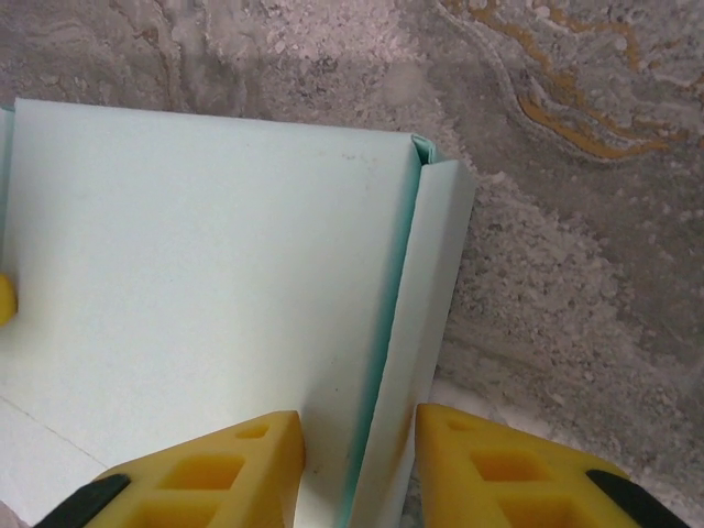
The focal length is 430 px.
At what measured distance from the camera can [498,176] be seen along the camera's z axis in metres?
0.112

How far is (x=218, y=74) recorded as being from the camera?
15.5 centimetres

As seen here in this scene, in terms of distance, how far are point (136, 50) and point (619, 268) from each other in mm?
191

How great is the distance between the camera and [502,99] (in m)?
0.112

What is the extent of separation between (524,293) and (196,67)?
140 mm

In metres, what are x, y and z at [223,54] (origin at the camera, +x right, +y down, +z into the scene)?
(-0.047, -0.076, 0.154)

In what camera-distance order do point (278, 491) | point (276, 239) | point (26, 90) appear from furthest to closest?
point (26, 90) > point (276, 239) > point (278, 491)

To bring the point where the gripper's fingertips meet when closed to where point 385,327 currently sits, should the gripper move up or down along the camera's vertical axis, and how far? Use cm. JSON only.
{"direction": "up", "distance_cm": 2.3}

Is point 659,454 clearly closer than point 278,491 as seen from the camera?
No

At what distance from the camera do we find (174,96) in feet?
0.543

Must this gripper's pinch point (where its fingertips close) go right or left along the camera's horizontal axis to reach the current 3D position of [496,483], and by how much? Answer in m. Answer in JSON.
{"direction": "right", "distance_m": 0.019}

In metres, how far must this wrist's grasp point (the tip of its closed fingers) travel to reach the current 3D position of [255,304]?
0.036

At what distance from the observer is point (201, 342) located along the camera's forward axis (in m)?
0.108

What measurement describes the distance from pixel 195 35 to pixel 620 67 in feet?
0.466

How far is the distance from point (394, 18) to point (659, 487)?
139mm

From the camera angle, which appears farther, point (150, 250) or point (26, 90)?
point (26, 90)

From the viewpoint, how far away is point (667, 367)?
0.318 ft

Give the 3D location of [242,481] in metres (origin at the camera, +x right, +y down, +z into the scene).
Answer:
(-0.016, 0.032, 0.062)

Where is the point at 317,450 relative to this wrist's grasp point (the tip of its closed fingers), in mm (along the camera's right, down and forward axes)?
(-9, 5, 0)

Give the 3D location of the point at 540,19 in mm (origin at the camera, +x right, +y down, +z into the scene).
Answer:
(47, -62, 107)

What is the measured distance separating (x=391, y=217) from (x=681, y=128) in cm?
7.0

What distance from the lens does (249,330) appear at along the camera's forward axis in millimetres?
101

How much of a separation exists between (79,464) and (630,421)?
0.157 metres

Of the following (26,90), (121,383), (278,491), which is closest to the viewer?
(278,491)

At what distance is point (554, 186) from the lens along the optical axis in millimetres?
107

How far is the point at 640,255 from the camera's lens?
0.324ft
